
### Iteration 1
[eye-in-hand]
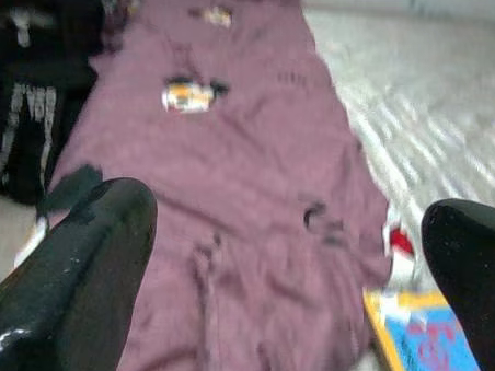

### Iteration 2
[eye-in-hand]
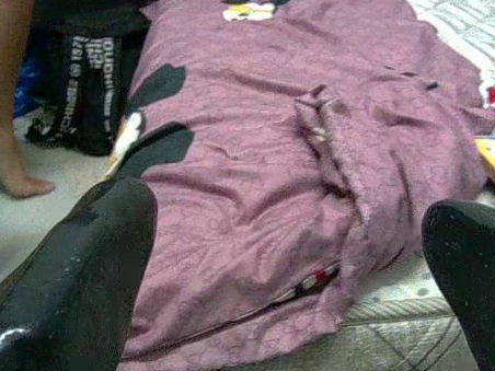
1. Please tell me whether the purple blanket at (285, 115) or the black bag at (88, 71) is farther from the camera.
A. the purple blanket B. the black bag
B. the black bag
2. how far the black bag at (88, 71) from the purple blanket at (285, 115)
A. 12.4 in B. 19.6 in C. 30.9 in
C. 30.9 in
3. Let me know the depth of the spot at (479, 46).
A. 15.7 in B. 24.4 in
B. 24.4 in
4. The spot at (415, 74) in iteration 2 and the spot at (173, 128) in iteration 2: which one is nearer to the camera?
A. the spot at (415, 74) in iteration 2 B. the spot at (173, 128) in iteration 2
B. the spot at (173, 128) in iteration 2
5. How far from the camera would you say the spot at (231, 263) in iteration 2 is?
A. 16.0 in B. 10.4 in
B. 10.4 in
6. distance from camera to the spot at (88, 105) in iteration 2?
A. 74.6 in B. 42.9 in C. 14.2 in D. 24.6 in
B. 42.9 in
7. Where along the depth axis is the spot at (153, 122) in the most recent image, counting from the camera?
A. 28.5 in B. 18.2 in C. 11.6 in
B. 18.2 in
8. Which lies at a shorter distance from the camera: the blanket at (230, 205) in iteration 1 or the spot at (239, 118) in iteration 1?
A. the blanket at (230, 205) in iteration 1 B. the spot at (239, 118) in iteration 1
A. the blanket at (230, 205) in iteration 1
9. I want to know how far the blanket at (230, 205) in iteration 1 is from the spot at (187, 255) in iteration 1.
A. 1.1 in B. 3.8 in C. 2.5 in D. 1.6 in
B. 3.8 in
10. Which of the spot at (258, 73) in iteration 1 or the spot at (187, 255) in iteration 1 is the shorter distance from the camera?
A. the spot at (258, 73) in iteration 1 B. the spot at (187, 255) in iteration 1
B. the spot at (187, 255) in iteration 1
